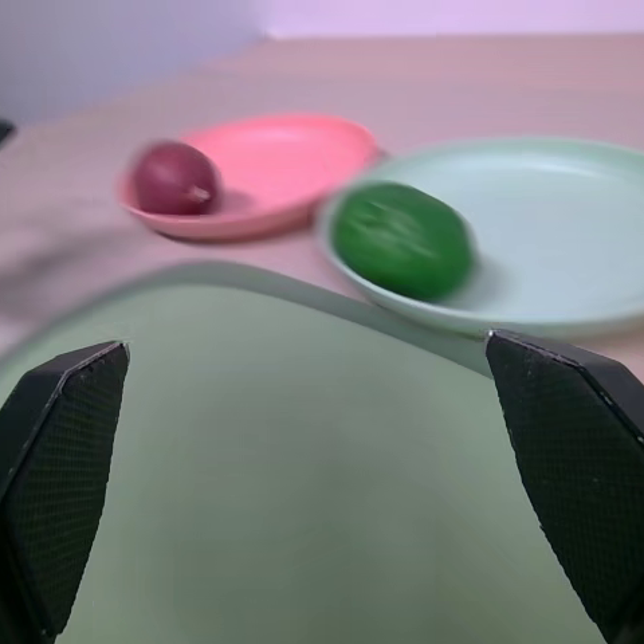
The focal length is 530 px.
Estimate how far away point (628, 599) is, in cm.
6.4
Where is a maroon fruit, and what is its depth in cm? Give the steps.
Position in the image: (176, 180)
Edge pixels: (132, 177), (218, 177)
Apparent size = 218 - 132 = 86 px
Physical size: about 5.8 cm
Distance = focal length * physical size / apparent size = 530 * 5.8 / 86 = 35.7 cm
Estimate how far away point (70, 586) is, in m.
0.072
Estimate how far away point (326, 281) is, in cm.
28.4
